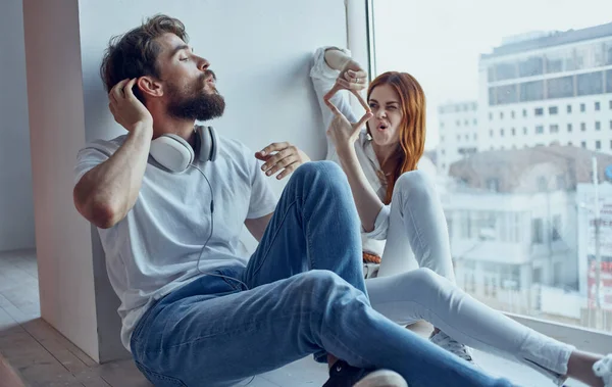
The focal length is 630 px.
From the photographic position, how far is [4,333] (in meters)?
2.13

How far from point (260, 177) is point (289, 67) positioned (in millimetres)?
585

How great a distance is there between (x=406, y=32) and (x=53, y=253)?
1563 millimetres

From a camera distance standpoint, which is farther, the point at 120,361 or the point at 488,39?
the point at 488,39

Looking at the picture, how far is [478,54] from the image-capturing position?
221 centimetres

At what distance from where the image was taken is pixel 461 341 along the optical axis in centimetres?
140

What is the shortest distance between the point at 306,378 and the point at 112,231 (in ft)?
2.09

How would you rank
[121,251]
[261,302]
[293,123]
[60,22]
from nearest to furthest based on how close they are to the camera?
[261,302] < [121,251] < [60,22] < [293,123]

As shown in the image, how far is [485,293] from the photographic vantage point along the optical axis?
90.7 inches

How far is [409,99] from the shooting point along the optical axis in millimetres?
2088

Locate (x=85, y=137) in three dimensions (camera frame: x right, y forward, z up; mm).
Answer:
(-624, 1771, 159)

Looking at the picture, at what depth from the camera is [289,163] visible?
182cm

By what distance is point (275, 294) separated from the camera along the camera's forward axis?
47.5 inches

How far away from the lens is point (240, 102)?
2.13 m

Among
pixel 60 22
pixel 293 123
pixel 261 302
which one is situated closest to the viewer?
pixel 261 302

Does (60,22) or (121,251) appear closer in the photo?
(121,251)

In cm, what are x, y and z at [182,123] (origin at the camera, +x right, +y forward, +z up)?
(-35, 176, 20)

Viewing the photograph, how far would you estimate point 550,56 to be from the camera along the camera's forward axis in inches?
77.1

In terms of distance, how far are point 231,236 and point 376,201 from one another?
46cm

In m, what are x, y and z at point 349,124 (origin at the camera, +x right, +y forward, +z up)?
(0.14, 2.02, 0.22)

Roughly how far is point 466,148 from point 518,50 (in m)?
0.41

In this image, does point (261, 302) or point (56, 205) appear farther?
point (56, 205)

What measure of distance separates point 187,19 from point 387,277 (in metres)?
1.05
